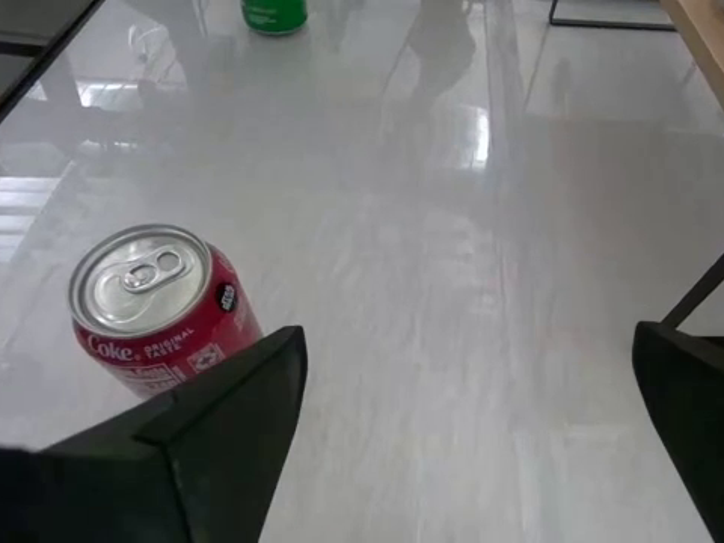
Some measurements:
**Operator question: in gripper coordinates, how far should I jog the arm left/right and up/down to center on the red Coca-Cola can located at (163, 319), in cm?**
Left 11 cm; down 3 cm.

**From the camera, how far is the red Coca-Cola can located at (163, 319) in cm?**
19 cm.

